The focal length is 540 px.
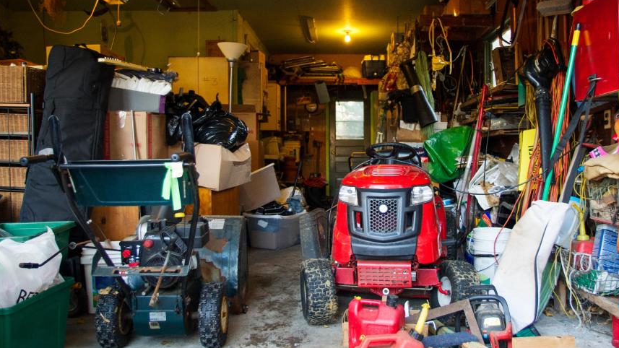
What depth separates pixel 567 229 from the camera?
306cm

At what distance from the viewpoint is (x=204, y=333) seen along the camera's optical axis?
2917 mm

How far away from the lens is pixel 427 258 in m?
3.15

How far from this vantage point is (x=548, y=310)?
3.39 m

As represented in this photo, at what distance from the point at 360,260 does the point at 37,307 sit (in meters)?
1.69

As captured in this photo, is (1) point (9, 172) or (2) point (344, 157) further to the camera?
(2) point (344, 157)

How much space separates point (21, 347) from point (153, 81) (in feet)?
8.45

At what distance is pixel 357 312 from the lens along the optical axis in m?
2.71

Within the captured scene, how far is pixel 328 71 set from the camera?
35.0ft

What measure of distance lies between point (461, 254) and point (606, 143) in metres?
1.31

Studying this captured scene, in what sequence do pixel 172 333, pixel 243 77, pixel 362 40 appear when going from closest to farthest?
pixel 172 333
pixel 243 77
pixel 362 40

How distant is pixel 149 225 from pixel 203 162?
2.25 metres

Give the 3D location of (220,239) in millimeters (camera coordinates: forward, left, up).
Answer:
(3642, 580, -431)

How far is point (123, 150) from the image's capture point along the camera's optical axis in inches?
182

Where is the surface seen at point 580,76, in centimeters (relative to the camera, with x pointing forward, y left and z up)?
(330, -171, 62)

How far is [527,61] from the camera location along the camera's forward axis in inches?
151

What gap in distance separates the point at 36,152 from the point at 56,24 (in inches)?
191

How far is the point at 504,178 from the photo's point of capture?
4.29m

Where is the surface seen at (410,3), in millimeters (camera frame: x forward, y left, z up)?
(7612, -1436, 2420)

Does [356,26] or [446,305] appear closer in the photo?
[446,305]

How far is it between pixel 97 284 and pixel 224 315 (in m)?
0.95

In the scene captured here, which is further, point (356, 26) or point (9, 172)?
point (356, 26)

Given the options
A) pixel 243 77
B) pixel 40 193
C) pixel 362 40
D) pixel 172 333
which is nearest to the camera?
pixel 172 333
